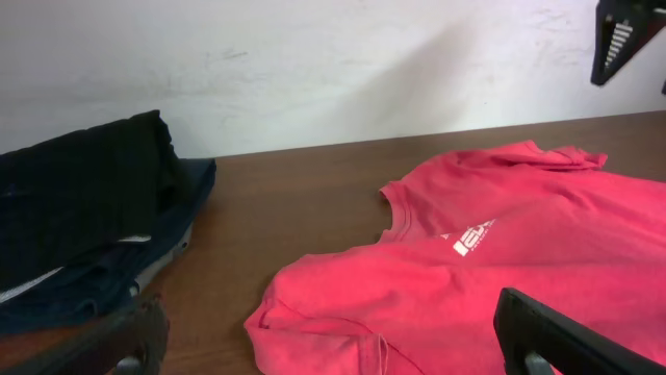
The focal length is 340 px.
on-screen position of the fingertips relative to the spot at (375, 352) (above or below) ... above
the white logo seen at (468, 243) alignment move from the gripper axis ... 149 millimeters to the right, 146 millimeters down
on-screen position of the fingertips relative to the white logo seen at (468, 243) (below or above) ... below
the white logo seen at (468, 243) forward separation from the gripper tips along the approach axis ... 238 millimeters
